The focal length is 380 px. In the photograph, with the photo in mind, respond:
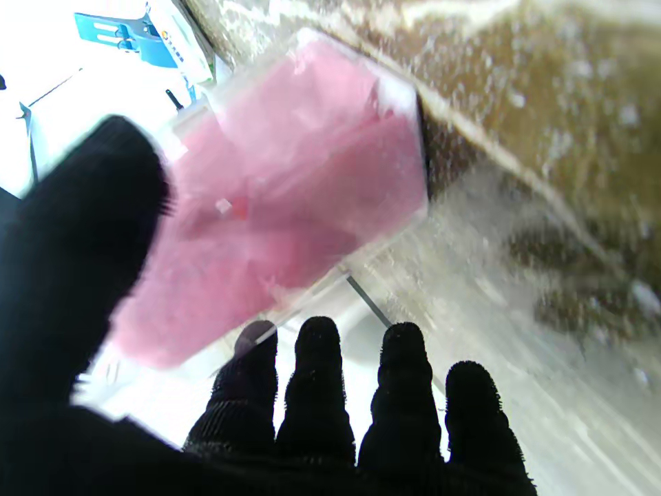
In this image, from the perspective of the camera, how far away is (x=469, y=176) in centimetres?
10.5

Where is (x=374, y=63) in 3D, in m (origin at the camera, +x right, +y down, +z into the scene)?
(0.012, -0.052, 0.108)

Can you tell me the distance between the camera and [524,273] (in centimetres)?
11.5

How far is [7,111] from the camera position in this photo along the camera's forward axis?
2533 mm

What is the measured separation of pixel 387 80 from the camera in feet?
0.337

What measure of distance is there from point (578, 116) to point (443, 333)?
0.210m

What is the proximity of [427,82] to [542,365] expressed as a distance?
0.376 feet

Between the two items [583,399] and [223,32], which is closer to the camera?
[583,399]

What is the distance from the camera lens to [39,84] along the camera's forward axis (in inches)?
99.00

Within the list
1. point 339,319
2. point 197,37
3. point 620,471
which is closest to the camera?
point 620,471

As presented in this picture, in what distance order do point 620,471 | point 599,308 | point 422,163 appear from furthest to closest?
point 620,471, point 422,163, point 599,308

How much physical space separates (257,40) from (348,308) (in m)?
0.481

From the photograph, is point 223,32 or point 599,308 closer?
point 599,308

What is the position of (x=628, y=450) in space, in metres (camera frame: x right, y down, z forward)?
(0.099, 0.068, 0.133)

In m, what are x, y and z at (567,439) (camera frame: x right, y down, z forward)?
(0.109, 0.089, 0.183)

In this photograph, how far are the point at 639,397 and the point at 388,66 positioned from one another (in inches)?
4.37

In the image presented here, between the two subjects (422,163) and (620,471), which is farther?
(620,471)

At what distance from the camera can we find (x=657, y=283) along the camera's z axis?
0.075 m

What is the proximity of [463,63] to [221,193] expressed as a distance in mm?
62

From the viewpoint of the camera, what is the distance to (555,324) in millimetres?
119

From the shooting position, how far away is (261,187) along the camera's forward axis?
9.6 cm

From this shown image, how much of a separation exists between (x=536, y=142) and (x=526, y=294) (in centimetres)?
6.0

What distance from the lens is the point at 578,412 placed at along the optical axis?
15.1cm
